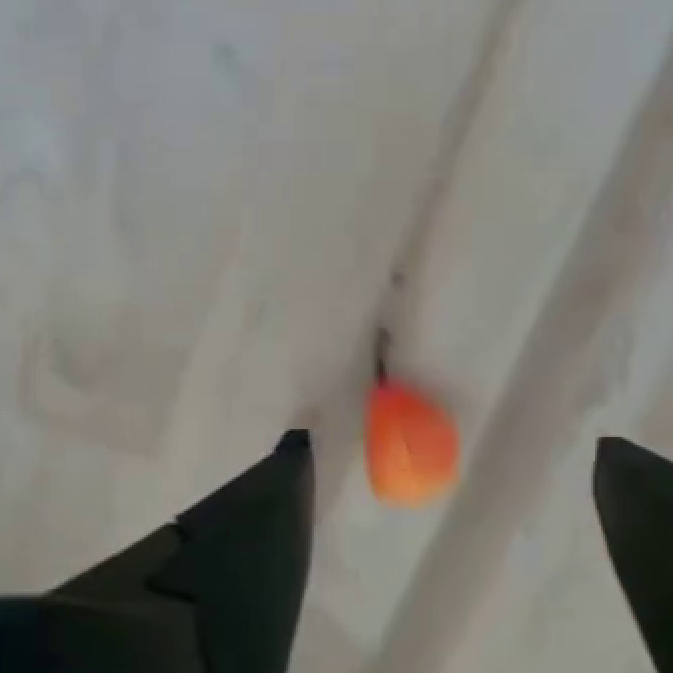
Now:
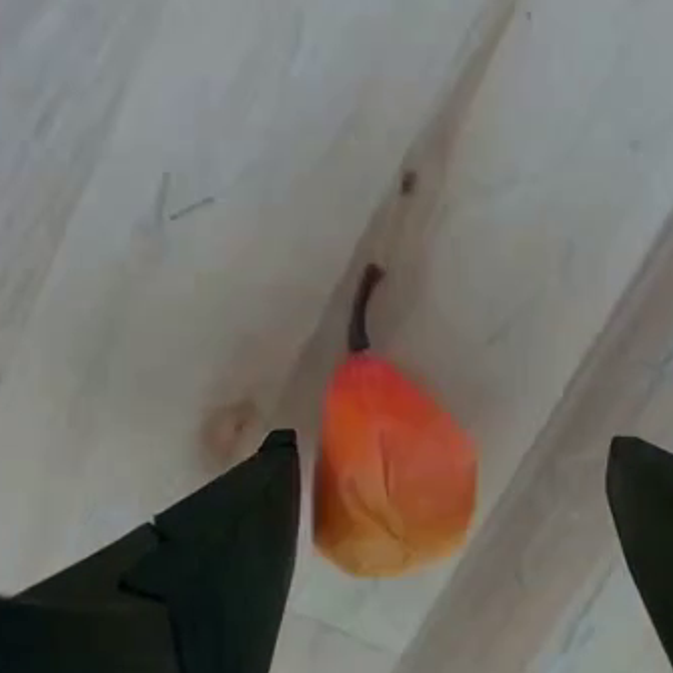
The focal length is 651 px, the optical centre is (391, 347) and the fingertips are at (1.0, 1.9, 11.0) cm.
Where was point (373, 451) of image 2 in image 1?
[398, 436]
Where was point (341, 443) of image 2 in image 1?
[380, 433]
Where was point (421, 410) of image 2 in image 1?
[418, 409]
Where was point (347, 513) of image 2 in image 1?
[388, 472]
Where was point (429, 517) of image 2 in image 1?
[432, 467]
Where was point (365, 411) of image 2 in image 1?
[391, 415]
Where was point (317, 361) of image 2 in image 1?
[353, 383]
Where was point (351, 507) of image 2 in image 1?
[390, 468]
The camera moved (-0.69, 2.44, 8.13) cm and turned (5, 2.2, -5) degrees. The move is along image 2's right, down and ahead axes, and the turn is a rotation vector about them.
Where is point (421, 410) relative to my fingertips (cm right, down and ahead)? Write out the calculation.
In image 1: (418, 409)
Lens distortion: small
Without the rotation = (418, 409) rotated by (-5, -2.2, 5) degrees = (385, 468)
Disparity in y = 468 - 410 = 58 px
Pixels from centre = 468 - 347 = 121 px
Depth = (focal length * move down - pixels from centre * move ahead) / disparity = (651 * 2.44 - 121 * 8.13) / 58 = (1588.44 - 983.73) / 58 = 604.71 / 58 = 10.4 cm
Right of the camera = (x - centre x) * depth / focal length = (421 - 391) * 10.4 / 651 = 0.5 cm
Down from the camera = (y - centre y) * depth / focal length = (410 - 347) * 10.4 / 651 = 1.0 cm
Offset = (right, down, depth) - fingertips = (0.5, 1.0, 10.4) - (1.0, 1.9, 11.0) = (-0.5, -0.9, -0.6) cm
Is that point where the fingertips would close? maybe
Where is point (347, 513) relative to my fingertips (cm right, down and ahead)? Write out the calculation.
In image 1: (388, 472)
Lens distortion: small, but the parallax is too slight for a reliable depth
Depth: about 10.6 cm
Right of the camera = (x - centre x) * depth / focal length = (347 - 391) * 10.6 / 651 = -0.7 cm
Down from the camera = (y - centre y) * depth / focal length = (513 - 347) * 10.6 / 651 = 2.7 cm
Offset = (right, down, depth) - fingertips = (-0.7, 2.7, 10.6) - (1.0, 1.9, 11.0) = (-1.7, 0.8, -0.4) cm
Is that point where the fingertips would close? yes
